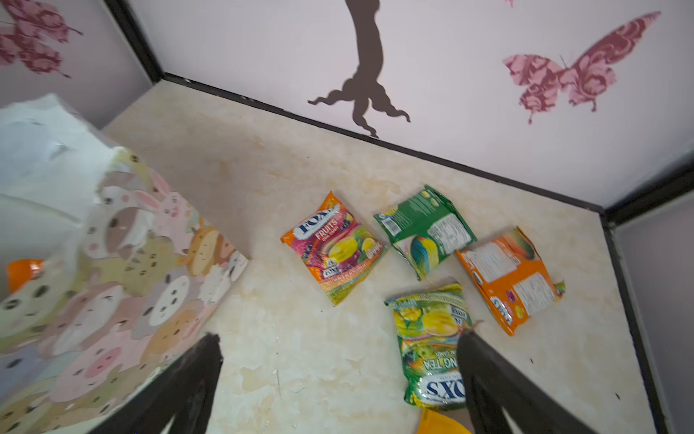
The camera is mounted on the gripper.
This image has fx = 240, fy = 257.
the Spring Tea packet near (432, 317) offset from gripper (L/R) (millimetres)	140 to the right
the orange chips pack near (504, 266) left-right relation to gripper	right
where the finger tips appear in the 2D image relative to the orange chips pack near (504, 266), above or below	below
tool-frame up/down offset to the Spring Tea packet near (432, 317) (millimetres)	211 down
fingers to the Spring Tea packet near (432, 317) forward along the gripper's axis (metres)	0.20
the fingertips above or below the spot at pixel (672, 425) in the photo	above
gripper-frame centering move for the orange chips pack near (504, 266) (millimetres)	283 to the right and 180 down
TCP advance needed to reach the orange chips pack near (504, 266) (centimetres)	27
